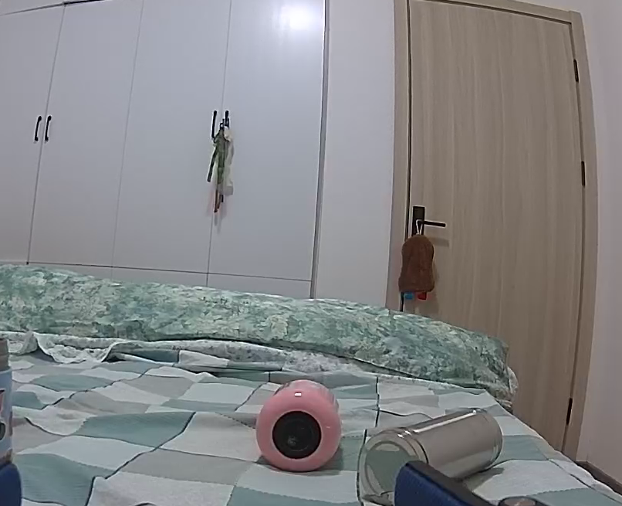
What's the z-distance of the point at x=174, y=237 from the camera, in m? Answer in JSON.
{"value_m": 2.355}
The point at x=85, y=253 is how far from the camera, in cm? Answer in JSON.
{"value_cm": 236.7}
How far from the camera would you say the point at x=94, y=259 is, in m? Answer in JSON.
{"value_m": 2.360}
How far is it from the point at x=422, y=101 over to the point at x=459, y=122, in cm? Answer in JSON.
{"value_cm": 17.9}
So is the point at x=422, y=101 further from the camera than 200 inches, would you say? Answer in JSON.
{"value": false}
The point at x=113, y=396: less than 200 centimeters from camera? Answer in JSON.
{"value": true}
